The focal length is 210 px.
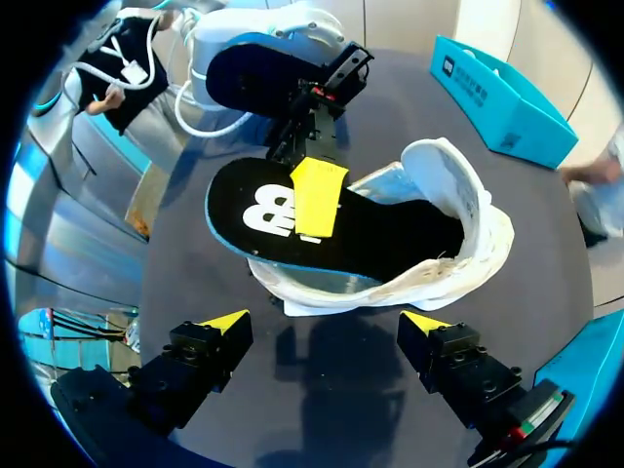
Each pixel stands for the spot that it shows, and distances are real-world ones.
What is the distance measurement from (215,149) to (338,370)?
412mm

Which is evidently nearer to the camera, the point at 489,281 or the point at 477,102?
the point at 489,281

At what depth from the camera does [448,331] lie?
0.067 metres

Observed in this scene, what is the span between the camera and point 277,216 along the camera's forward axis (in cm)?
10.3

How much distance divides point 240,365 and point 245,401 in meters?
0.050

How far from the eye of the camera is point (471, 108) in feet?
0.958

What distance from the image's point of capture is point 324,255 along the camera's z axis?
0.113 metres

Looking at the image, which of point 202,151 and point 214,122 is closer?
point 202,151

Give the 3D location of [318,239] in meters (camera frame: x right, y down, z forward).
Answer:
(-0.004, 0.000, 0.113)

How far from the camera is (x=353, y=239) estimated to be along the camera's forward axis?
123 mm

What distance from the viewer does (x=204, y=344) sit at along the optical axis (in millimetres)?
60

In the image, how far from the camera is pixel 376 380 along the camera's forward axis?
0.585 feet

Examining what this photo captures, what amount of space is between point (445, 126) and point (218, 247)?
44.3cm

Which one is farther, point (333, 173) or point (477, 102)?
point (477, 102)

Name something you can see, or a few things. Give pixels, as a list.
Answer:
- shoe (468, 214)

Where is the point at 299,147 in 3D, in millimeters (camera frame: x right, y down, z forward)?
(-14, -52, 106)

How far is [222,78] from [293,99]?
0.193 ft

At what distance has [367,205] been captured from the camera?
0.134m
